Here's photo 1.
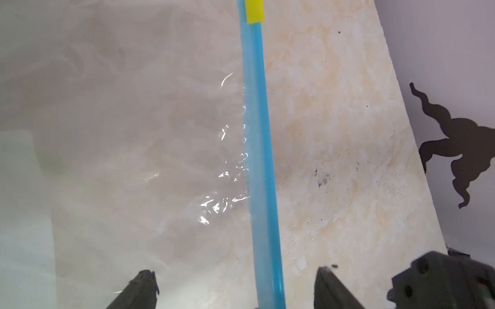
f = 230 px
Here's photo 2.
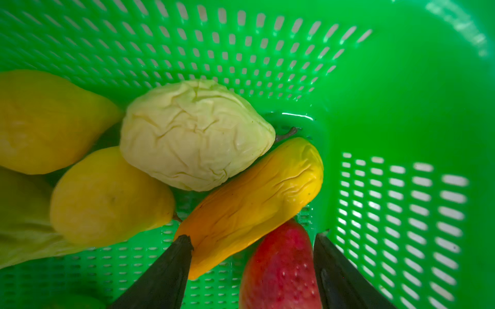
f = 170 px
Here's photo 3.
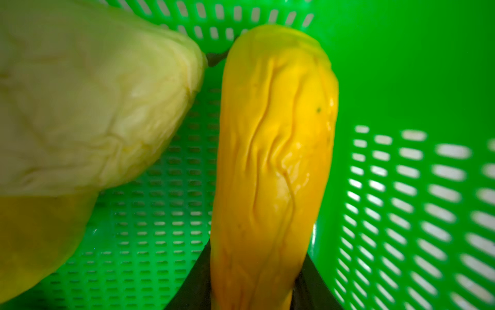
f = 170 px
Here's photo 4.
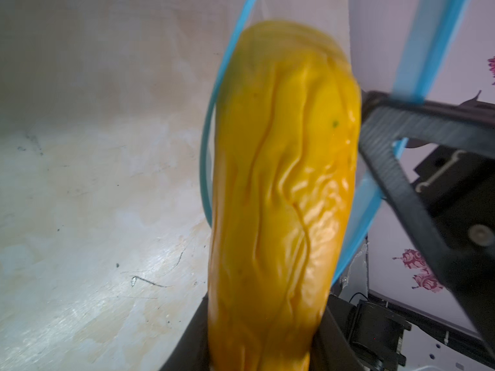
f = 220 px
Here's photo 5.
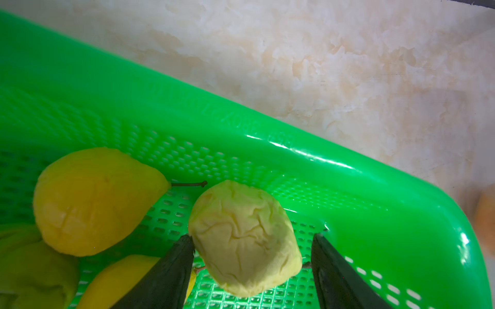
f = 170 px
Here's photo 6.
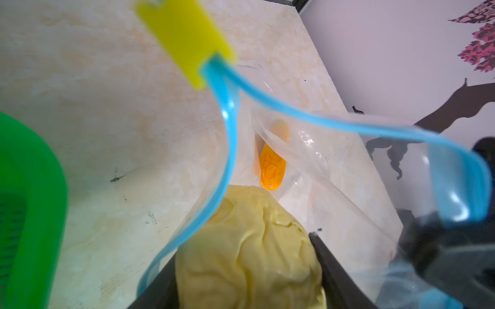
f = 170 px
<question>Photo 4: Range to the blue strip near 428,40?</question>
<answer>About 6.2 centimetres from the camera.</answer>
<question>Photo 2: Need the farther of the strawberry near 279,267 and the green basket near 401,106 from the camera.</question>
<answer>the strawberry</answer>
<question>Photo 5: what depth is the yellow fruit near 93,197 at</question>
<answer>8.5 centimetres from the camera.</answer>
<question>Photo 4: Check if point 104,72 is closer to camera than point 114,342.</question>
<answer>Yes</answer>
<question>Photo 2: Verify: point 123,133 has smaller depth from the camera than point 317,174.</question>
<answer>Yes</answer>
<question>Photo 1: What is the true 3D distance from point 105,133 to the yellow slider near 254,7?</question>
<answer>Just about 14.7 centimetres.</answer>
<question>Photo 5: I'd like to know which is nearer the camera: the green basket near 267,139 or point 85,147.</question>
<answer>The green basket near 267,139 is in front.</answer>
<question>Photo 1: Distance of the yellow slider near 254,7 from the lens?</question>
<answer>It's about 12.1 centimetres away.</answer>
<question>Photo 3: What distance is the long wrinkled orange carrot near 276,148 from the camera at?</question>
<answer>Estimated at 5.6 centimetres.</answer>
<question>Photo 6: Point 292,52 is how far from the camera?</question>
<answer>About 46.1 centimetres.</answer>
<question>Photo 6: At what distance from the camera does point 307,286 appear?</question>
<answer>6.7 centimetres from the camera.</answer>
